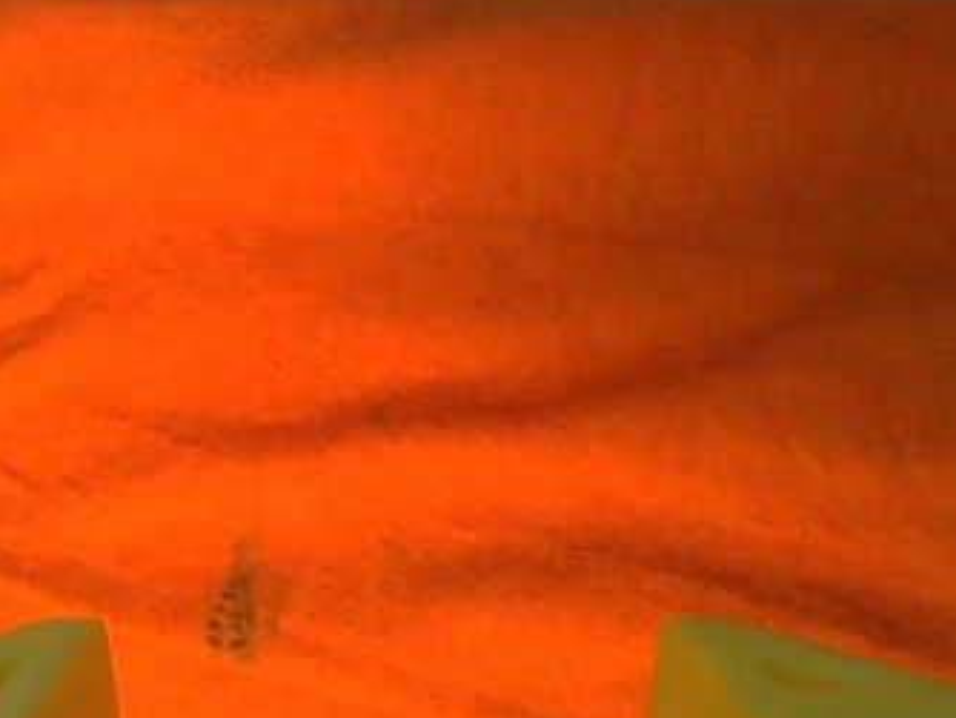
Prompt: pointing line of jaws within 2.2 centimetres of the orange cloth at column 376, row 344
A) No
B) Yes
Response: B) Yes

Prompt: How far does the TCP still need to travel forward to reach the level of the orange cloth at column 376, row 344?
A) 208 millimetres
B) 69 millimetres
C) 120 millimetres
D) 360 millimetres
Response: B) 69 millimetres

